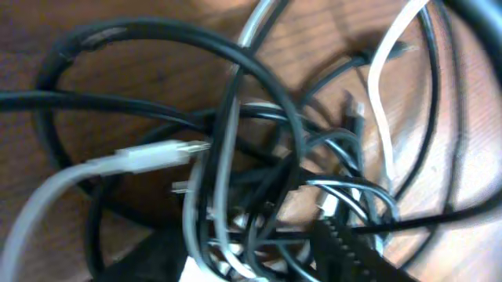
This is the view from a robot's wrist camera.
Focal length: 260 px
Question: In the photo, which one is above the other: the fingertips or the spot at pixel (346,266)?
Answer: the fingertips

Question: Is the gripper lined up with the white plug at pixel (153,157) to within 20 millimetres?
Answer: no

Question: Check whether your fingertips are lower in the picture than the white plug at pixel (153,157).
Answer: yes

